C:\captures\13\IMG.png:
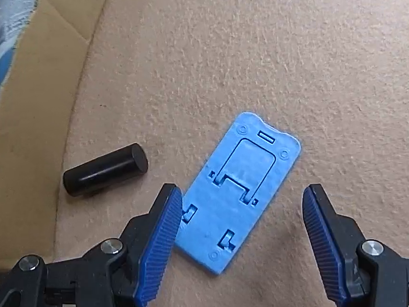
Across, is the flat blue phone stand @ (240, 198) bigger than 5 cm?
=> nope
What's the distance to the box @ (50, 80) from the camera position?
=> Approximately 14.3 cm.
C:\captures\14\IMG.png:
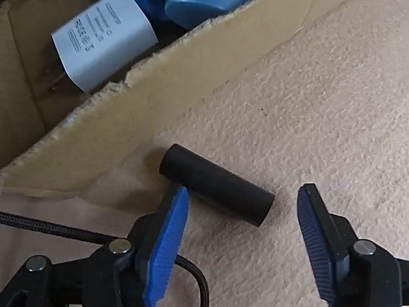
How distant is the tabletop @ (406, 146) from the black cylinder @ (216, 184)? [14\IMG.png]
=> roughly 10.5 cm
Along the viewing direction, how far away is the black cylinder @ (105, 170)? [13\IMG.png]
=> It's 14.1 cm away.
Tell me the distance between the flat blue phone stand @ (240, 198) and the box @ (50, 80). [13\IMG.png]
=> Just about 12.6 cm.
